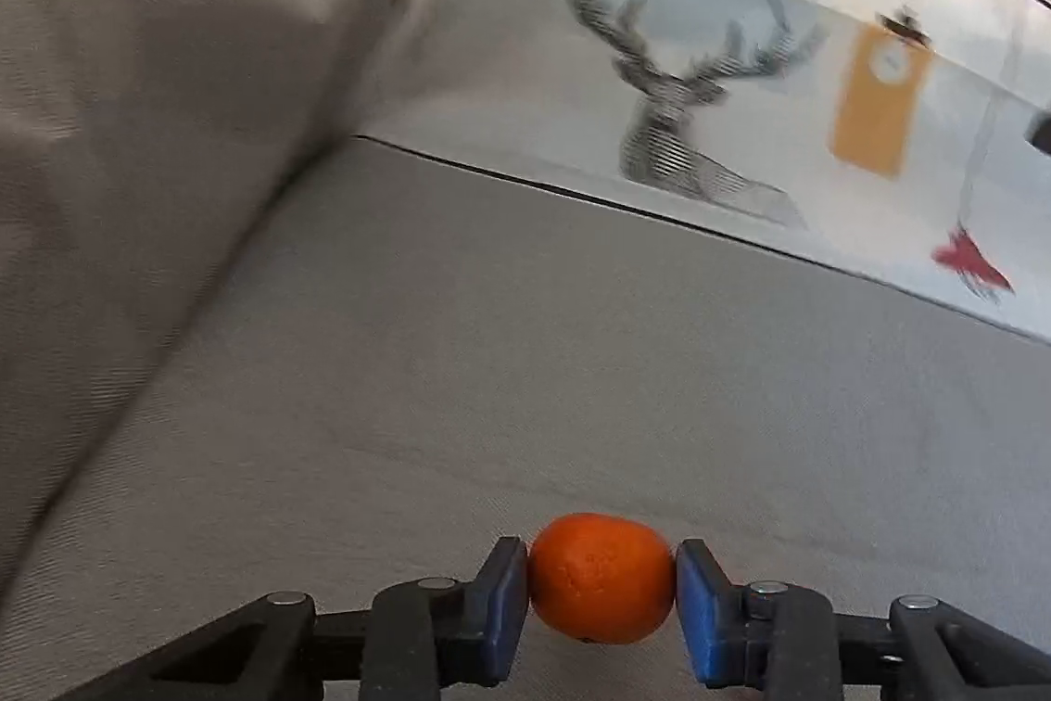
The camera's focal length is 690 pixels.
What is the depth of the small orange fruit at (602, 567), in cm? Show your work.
Real span: about 2.8 cm
Opposite edges: (596, 641), (607, 515)
Apparent span = sqrt((607 - 596)^2 + (641 - 515)^2) = 126 px
Distance from the camera = focal length * real span / apparent span = 690 * 2.8 / 126 = 15.3 cm
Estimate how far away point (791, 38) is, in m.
0.428
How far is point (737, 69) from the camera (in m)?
0.438
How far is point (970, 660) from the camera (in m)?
0.078
